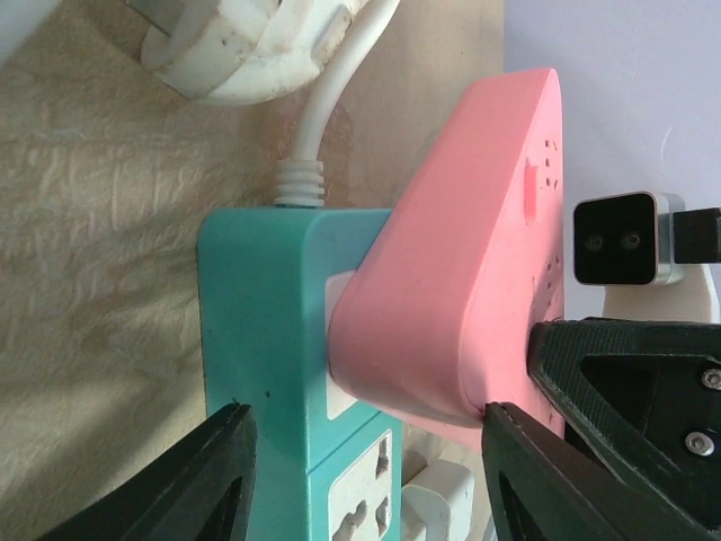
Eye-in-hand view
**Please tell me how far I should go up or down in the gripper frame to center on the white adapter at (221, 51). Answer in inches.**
up by 2.9 in

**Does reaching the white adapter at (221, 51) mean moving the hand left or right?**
left

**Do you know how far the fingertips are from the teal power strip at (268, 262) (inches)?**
1.6 in

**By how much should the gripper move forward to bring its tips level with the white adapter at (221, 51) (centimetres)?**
1.0 cm

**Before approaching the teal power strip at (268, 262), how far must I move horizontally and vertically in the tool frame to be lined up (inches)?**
left by 0.8 in and up by 1.4 in

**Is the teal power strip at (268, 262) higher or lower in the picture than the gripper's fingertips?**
higher

